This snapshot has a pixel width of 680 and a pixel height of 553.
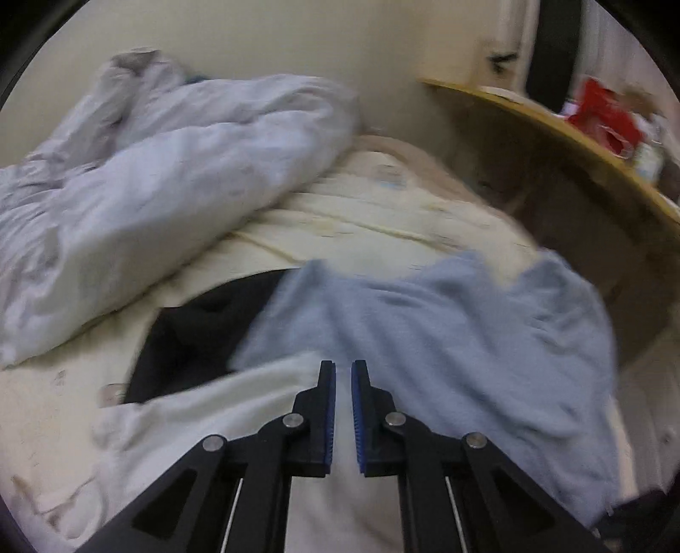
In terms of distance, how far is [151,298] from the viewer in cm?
20.5

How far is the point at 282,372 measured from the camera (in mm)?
129

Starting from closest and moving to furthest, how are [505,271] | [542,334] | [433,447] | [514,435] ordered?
[433,447] → [514,435] → [542,334] → [505,271]

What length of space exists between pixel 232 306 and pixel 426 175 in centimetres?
43.1

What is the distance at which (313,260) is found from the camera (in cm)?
17.8

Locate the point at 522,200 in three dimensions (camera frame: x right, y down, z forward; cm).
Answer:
(60.1, -30.8, 68.0)

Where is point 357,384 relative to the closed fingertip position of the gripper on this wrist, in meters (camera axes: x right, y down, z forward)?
(0.007, 0.000, -0.034)

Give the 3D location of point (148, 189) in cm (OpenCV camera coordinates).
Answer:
(-17.2, -9.2, 17.5)

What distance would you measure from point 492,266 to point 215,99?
1.697 ft

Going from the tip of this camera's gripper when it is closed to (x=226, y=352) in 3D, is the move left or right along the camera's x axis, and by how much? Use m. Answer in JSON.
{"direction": "left", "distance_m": 0.067}

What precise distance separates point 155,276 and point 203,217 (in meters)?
0.072

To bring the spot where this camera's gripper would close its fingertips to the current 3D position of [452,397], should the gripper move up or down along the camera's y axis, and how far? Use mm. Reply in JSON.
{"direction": "down", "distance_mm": 23}

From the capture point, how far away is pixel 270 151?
286 millimetres

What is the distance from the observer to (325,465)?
6.1cm

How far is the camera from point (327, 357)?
141mm

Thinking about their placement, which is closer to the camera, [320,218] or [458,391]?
[458,391]

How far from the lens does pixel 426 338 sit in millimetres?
149

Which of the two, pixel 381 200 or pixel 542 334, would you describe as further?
pixel 381 200

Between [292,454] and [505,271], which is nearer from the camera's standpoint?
[292,454]

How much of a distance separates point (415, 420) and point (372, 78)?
79.5 centimetres

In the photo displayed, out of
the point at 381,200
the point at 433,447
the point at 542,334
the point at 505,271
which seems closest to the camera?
the point at 433,447

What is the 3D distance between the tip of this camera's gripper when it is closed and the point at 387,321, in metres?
0.041

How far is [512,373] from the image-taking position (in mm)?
142

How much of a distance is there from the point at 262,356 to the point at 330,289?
59mm

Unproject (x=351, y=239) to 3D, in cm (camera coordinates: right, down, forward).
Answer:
(1.1, -5.7, 27.5)

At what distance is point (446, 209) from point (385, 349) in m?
0.272

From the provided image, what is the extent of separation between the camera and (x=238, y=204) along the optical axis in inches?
9.72
